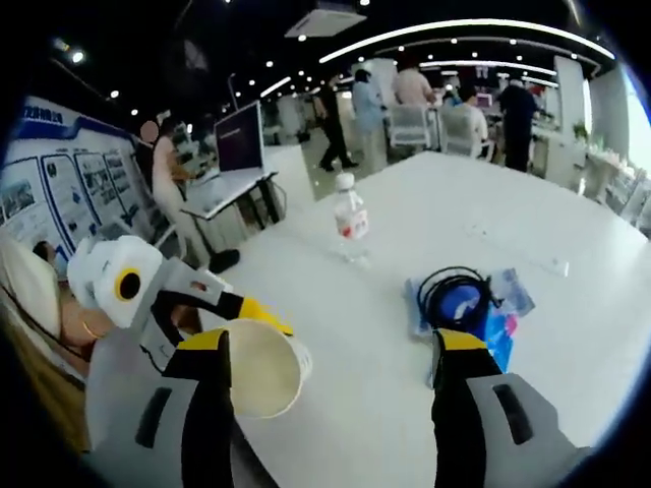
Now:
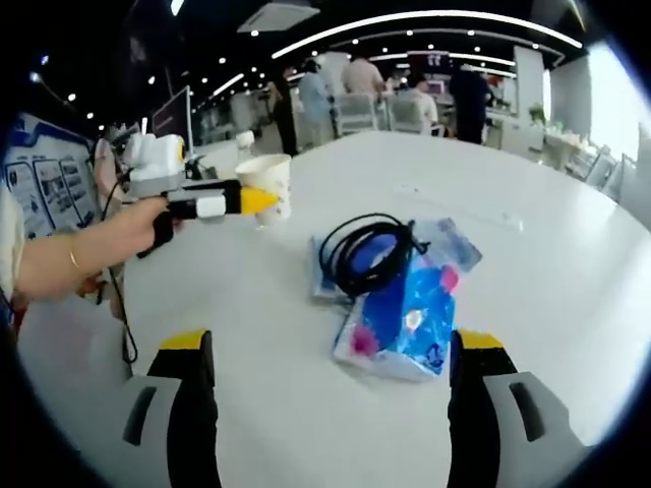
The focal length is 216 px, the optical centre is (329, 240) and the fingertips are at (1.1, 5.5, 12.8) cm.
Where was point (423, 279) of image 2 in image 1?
[494, 325]
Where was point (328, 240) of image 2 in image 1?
[422, 286]
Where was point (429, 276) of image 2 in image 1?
[498, 322]
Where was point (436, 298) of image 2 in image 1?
[501, 339]
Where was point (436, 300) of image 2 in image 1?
[501, 341]
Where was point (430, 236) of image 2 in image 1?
[498, 285]
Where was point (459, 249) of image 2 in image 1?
[518, 298]
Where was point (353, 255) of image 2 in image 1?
[441, 300]
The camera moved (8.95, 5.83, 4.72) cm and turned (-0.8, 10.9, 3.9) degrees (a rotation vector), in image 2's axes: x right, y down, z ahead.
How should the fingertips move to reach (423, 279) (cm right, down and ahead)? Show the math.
Same point in image 1: (494, 325)
Lens distortion: too large to triangulate
Depth by eye ≈ 20.9 cm
Right of the camera ≈ 9.8 cm
Down from the camera ≈ 4.1 cm
From the fingertips = (right, down, depth) − fingertips = (9.8, 4.1, 20.9) − (1.1, 5.5, 12.8) = (8.7, -1.4, 8.1) cm
Between the fingers? no
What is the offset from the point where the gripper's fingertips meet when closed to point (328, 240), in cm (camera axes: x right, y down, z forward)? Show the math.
Same point in image 1: (422, 286)
Lens distortion: too large to triangulate
Depth by eye ≈ 28.2 cm
Right of the camera = (x − centre x) × depth / focal length = (328 − 329) × 28.2 / 216 = -0.1 cm
Down from the camera = (y − centre y) × depth / focal length = (240 − 240) × 28.2 / 216 = 0.0 cm
From the fingertips = (right, down, depth) − fingertips = (-0.1, 0.0, 28.2) − (1.1, 5.5, 12.8) = (-1.2, -5.5, 15.4) cm
Between the fingers? no
